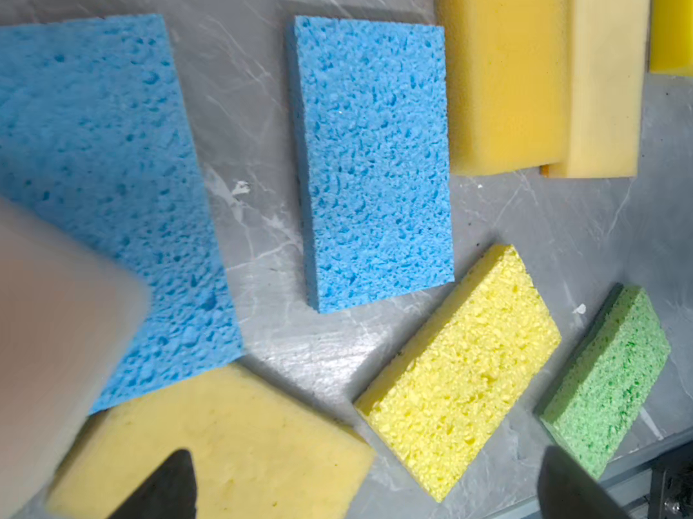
- Is the small yellow sponge @ (438,402) offset to the right relative to the end effector? Write 1 for yes and 0 for no.
- 1
- Can you tell me whether moving the gripper 10 centimetres forward would bring its fingertips beyond the blue sponge @ (369,103)? Write 1 for yes and 0 for no.
- 0
- Relative to where the small yellow sponge @ (438,402) is in the frame, is the blue sponge @ (369,103) up or down?
- Up
